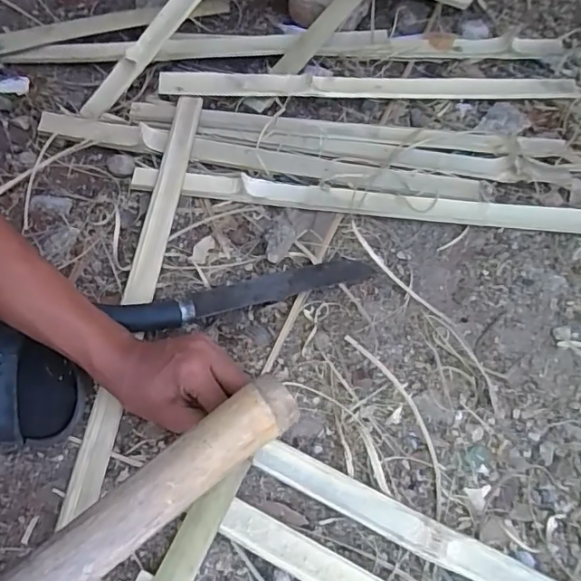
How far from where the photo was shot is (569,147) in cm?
60.5

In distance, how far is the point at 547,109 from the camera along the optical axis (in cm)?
63.5

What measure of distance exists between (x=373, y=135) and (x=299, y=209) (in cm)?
12.8

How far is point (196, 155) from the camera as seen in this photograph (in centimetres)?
58.1

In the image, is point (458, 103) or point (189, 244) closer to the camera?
point (189, 244)

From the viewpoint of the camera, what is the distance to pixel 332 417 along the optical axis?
1.565 feet

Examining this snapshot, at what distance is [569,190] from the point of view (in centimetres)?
59.0

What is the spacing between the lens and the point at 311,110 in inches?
25.00

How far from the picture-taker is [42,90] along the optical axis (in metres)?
0.588

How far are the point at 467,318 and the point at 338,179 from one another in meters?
0.196

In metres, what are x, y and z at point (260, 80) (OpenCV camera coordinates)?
(-0.036, -0.247, 0.606)

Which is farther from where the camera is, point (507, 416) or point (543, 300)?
point (543, 300)

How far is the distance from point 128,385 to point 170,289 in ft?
0.413

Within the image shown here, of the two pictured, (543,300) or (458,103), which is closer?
(543,300)

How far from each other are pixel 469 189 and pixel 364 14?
0.284 meters

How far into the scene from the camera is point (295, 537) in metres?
0.422

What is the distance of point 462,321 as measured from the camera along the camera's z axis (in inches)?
20.81

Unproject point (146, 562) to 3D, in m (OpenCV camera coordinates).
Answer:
(-0.113, 0.212, 0.416)

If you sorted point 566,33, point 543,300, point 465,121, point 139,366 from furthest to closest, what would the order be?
point 566,33, point 465,121, point 543,300, point 139,366

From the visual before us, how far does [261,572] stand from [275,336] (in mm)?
196

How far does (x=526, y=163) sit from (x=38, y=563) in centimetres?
57.3

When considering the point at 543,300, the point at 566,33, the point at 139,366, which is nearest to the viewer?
the point at 139,366

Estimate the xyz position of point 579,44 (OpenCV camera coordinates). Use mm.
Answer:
(375, -321, 693)
